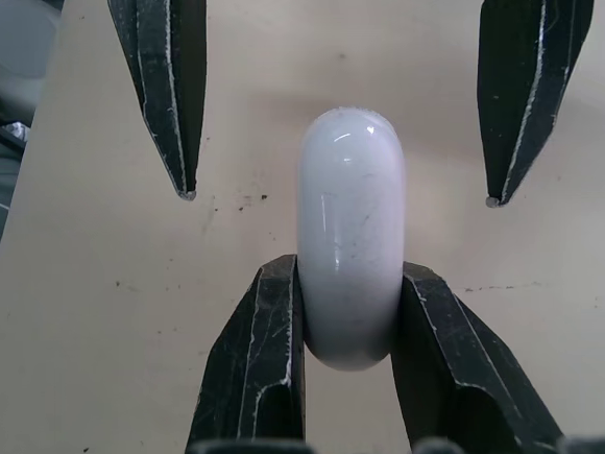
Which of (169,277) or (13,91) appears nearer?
(169,277)

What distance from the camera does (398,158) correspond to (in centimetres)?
7.7

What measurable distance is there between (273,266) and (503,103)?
63 millimetres

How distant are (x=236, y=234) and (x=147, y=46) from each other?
0.07 meters

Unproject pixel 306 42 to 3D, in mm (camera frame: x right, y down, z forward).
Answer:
(2, -72, 158)

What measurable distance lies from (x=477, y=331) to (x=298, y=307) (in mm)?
31

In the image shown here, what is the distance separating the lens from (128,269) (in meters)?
0.14

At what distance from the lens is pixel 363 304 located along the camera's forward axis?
2.92 inches

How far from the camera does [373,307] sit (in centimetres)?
7.5

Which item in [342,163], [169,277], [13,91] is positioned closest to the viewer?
[342,163]

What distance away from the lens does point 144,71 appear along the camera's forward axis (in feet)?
0.28

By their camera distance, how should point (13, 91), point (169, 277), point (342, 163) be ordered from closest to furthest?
point (342, 163)
point (169, 277)
point (13, 91)

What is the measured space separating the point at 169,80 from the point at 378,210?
2.02 inches

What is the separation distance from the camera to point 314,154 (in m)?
0.07

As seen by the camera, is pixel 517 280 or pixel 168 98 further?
pixel 517 280

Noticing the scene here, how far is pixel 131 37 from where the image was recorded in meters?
0.09

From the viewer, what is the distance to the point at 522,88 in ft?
0.28

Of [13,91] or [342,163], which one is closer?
[342,163]

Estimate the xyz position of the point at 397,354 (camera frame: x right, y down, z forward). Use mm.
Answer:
(19, 25, 81)

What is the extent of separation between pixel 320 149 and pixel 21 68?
0.30m

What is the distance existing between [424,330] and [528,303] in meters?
0.09

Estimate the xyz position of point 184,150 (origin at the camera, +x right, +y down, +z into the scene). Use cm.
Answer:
(-2.5, -1.6, 8.8)

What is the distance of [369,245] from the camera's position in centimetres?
7.2
